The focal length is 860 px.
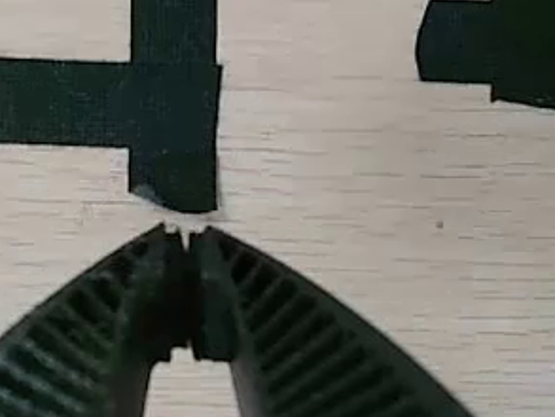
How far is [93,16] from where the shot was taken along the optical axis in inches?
7.19

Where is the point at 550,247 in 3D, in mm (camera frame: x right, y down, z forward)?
(60, 8, 193)

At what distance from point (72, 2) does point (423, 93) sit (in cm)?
7.9

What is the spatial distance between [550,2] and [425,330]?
0.077m

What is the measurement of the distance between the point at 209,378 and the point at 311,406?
97 mm

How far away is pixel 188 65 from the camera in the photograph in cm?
18.5

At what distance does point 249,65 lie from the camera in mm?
186

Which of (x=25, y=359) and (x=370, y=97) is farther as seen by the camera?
(x=370, y=97)

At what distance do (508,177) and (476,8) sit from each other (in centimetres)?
3.8

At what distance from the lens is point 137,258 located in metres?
0.123

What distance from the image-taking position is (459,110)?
0.189 m

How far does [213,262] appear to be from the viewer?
4.86 inches

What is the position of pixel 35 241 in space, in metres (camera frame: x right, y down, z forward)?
(-0.052, 0.007, 0.185)

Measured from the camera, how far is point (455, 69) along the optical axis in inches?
7.42

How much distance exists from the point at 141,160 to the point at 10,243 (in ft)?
0.109

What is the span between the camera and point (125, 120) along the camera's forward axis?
0.606 feet

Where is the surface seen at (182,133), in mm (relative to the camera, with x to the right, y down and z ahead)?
(-21, -16, 186)

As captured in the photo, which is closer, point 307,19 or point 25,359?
point 25,359

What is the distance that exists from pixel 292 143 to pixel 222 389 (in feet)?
0.182

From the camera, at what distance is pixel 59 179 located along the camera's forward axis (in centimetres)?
18.5
